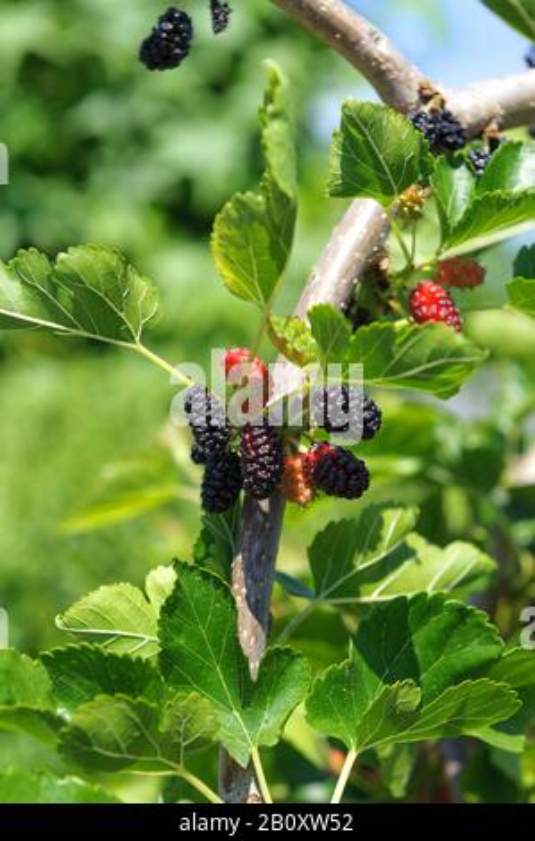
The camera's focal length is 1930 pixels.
<question>I need the width of the black mulberry at (206, 424).</question>
<answer>around 1.1 centimetres</answer>
<question>depth of the leaf stem at (344, 777)</question>
<answer>around 56.9 centimetres</answer>
<question>The length of the lobed leaf at (262, 210) is what?</question>
<answer>around 6.3 centimetres</answer>
<question>From this photo, how wide is the berry on branch at (262, 460)?</question>
<answer>around 1.2 centimetres</answer>
<question>What does the berry on branch at (262, 460) measure lengthwise?</question>
<answer>around 2.1 centimetres</answer>
<question>Estimate the physical length of the black mulberry at (206, 424) from the picture.</question>
<answer>around 2.2 centimetres</answer>
<question>How far from the camera would you say the cluster of mulberries at (272, 448) is?</question>
<answer>around 56.5 centimetres</answer>
<question>How much jaw opening does the cluster of mulberries at (272, 448) require?</question>
<answer>around 5.3 centimetres</answer>
